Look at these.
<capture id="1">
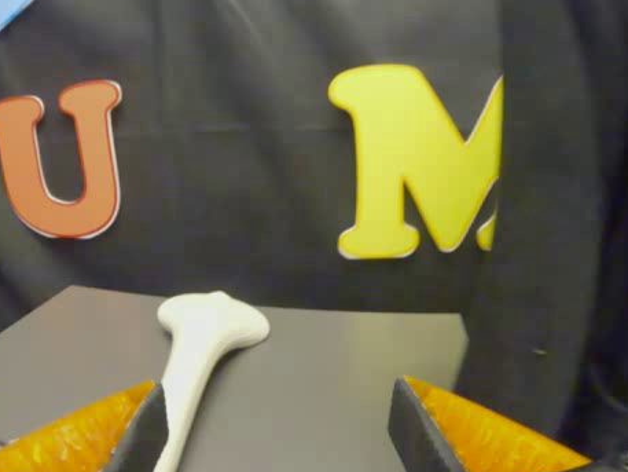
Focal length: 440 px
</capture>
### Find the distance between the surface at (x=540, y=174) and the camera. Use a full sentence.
From the viewpoint of this photo, the surface at (x=540, y=174) is 17.4 cm away.

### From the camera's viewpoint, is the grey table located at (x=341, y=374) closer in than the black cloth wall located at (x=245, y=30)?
yes

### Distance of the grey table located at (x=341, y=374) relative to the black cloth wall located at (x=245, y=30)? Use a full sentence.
The segment joining the black cloth wall located at (x=245, y=30) and the grey table located at (x=341, y=374) has a length of 51.6 cm.

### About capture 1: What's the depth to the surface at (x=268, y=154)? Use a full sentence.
The range from the camera to the surface at (x=268, y=154) is 61.2 cm.

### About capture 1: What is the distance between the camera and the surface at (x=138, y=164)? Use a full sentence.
The camera is separated from the surface at (x=138, y=164) by 62.9 cm.

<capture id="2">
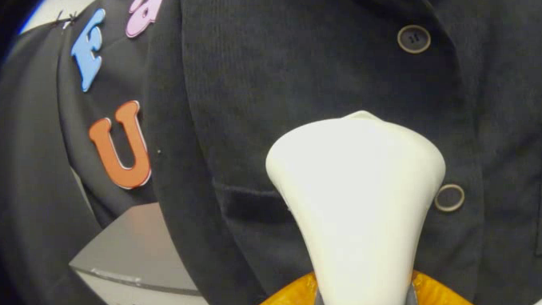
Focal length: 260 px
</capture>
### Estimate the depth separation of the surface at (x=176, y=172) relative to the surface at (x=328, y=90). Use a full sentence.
Relative to the surface at (x=328, y=90), the surface at (x=176, y=172) is further back by 4.2 cm.

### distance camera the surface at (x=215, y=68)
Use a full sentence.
From where the picture was taken, the surface at (x=215, y=68) is about 17.1 cm away.

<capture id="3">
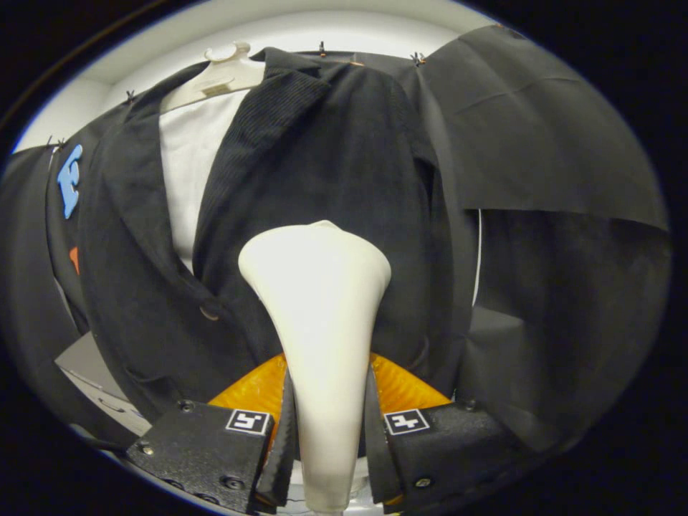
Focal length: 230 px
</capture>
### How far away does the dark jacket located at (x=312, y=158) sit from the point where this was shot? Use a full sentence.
The z-distance from the camera to the dark jacket located at (x=312, y=158) is 16.4 cm.

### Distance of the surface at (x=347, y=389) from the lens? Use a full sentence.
Relative to the camera, the surface at (x=347, y=389) sits at a depth of 9.7 cm.

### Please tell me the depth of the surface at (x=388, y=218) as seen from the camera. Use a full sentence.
From the lens, the surface at (x=388, y=218) is about 17.7 cm away.

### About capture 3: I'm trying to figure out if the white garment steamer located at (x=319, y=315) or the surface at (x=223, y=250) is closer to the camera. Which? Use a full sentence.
The nearer to the camera, of the white garment steamer located at (x=319, y=315) and the surface at (x=223, y=250), is the white garment steamer located at (x=319, y=315).

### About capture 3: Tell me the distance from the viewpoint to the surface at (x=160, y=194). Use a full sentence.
Judging by eye, the surface at (x=160, y=194) is 13.3 cm from the camera.

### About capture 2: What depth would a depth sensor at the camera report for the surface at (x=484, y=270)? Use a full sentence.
From where the picture was taken, the surface at (x=484, y=270) is about 14.0 cm away.

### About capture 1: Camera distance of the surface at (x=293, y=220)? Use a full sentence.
The surface at (x=293, y=220) appears at a camera distance of 63.6 cm.

